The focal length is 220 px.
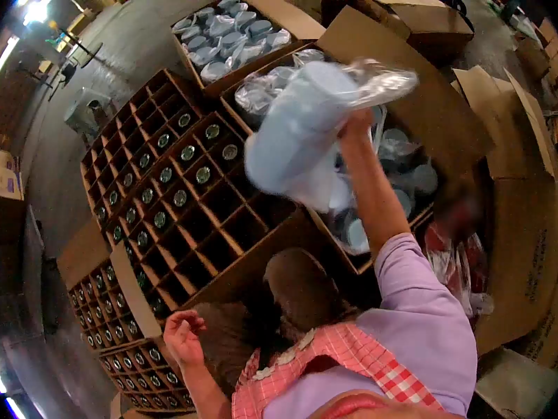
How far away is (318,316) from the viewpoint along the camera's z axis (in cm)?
39.4

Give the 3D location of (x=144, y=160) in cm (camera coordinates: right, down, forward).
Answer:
(-51.8, -19.0, 70.1)

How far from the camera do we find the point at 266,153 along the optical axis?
39.6cm

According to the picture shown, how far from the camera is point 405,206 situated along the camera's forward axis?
1.779ft

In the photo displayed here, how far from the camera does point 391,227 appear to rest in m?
0.330

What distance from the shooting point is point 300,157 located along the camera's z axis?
1.227 feet

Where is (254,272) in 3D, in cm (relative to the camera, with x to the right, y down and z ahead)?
(-7.2, 18.2, 60.7)

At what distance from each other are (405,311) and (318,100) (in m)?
0.285

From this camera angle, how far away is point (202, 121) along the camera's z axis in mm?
689

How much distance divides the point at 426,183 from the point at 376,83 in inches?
15.97

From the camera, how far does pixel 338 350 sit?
24.3 centimetres

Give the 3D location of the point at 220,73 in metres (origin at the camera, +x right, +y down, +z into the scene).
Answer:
(-0.207, -0.478, 0.636)

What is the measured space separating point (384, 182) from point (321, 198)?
0.157m

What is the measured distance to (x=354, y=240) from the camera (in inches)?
21.48

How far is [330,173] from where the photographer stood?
0.441 meters
